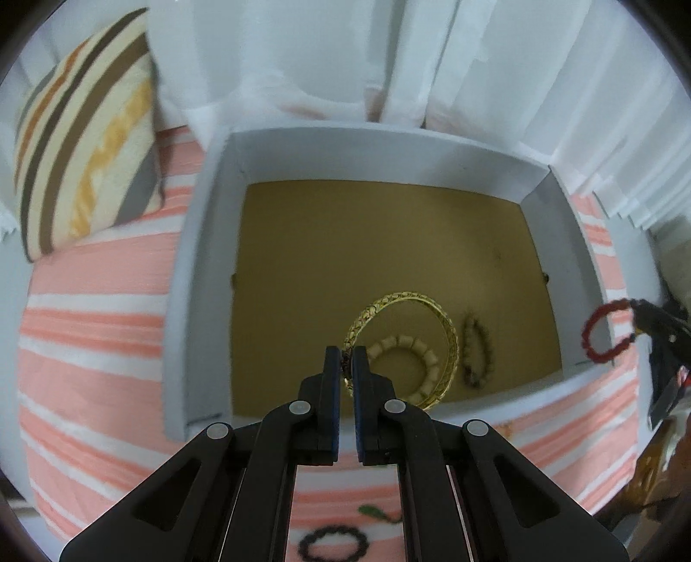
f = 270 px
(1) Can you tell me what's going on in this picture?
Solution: A black gripper holds a gold-coloured bangle over an open, pale box with other bracelets in it, set on striped bedding.
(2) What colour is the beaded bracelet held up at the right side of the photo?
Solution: Dark red
(3) Which is at a greater distance from the camera, point x=185, y=190 or the grey box at x=194, y=281? Return JSON.
Solution: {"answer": "point x=185, y=190"}
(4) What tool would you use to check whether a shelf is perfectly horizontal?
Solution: A spirit level
(5) Which of these is closer to the viewer: point x=390, y=141 or the point at x=374, y=512? Return JSON.
Solution: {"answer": "point at x=374, y=512"}
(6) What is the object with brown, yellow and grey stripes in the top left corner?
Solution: A cushion
